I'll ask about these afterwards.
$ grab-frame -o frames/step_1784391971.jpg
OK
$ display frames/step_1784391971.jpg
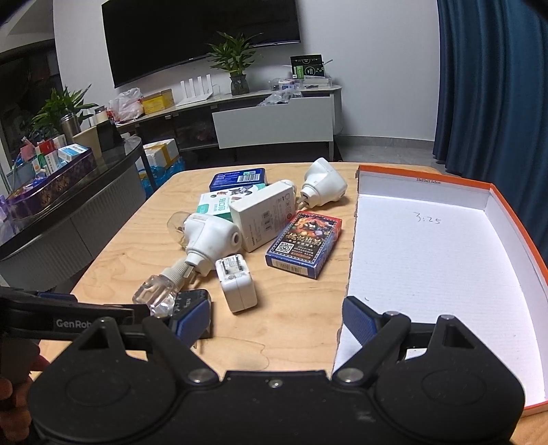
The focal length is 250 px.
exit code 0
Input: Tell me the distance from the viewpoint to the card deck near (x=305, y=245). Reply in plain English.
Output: 26.1cm, roughly.
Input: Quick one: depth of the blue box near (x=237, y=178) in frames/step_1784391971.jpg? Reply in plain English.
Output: I'd estimate 38.0cm.
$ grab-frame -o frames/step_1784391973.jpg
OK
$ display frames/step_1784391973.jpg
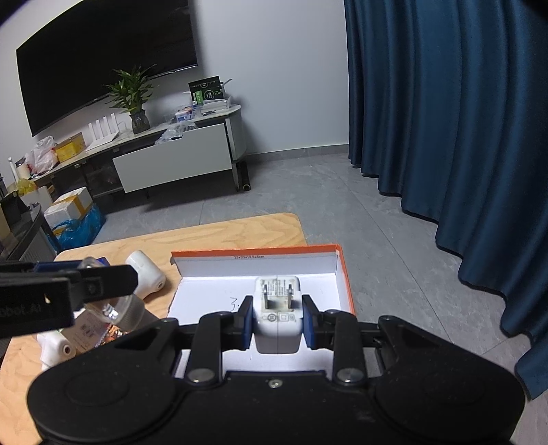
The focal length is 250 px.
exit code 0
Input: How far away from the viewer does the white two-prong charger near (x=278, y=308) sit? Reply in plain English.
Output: I'd say 12.2cm.
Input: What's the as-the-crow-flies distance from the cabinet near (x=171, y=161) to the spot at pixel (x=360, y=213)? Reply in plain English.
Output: My estimate is 89.0cm.
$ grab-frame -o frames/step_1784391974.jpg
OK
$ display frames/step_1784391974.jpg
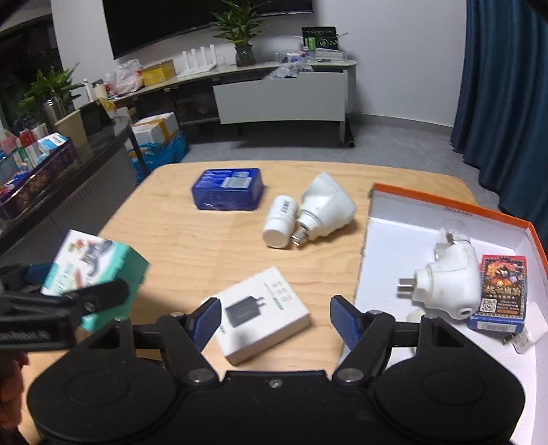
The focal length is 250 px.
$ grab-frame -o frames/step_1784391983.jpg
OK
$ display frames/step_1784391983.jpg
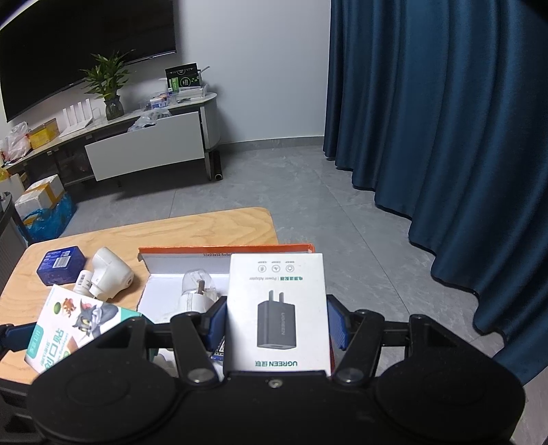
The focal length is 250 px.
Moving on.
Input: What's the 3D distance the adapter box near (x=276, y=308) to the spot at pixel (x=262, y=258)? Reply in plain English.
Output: Best guess: 3.1cm.
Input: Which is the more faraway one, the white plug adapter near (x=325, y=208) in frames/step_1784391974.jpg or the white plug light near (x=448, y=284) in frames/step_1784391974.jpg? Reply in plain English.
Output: It's the white plug adapter.
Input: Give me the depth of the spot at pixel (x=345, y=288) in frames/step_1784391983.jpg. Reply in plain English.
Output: Estimated at 76.8cm.
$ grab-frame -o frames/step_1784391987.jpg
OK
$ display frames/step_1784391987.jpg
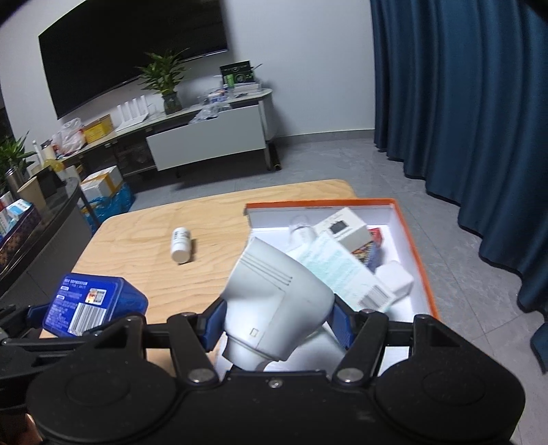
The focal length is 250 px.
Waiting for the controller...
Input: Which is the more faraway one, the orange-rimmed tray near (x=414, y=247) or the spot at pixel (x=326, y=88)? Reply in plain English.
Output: I'd go with the spot at pixel (x=326, y=88).
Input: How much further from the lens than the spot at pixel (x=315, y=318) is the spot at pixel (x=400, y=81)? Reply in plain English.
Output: The spot at pixel (x=400, y=81) is farther by 89.3cm.
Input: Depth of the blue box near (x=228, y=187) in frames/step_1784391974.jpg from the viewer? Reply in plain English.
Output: I'd say 30.5cm.
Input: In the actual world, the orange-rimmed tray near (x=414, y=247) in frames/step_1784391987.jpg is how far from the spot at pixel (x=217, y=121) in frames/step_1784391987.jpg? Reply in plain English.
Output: Looks like 107.2cm.
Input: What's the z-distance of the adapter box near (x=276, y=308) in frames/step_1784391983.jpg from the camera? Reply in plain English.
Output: Roughly 12.3cm from the viewpoint.
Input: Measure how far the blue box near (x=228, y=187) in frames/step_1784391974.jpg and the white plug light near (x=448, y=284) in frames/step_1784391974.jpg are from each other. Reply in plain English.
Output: Just about 25.9cm.
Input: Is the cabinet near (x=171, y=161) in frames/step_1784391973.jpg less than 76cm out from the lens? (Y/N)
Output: N
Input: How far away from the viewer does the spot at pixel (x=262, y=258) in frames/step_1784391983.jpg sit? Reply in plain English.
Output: 14.1cm.
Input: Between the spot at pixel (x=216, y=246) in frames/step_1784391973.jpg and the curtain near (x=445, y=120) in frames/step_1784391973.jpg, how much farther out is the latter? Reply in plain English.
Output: About 28.8cm further away.
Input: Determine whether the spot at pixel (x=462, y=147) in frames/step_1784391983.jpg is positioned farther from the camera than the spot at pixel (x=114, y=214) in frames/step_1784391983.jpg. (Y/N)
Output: N
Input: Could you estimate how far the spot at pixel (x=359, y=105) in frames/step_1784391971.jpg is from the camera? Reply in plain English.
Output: Somewhere near 139.2cm.
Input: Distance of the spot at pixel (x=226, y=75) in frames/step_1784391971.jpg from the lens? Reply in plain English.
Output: 132.6cm or so.
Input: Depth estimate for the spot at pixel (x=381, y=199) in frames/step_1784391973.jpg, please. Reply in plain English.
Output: The camera is 115.1cm from the spot at pixel (x=381, y=199) in frames/step_1784391973.jpg.
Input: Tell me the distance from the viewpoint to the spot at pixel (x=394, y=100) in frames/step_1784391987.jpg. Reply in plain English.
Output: 109.7cm from the camera.
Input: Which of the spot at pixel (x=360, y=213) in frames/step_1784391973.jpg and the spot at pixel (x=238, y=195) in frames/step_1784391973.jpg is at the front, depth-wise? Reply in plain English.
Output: The spot at pixel (x=360, y=213) in frames/step_1784391973.jpg, by the look of it.
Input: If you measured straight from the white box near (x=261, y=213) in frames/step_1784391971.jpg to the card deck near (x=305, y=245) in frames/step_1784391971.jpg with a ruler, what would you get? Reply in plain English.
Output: Looks like 5.8cm.
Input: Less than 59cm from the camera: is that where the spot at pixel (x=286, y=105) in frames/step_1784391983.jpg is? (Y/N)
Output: N
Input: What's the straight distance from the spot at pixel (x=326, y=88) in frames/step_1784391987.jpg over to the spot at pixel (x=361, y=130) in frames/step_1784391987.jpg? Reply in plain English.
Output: Roughly 38.9cm in a straight line.
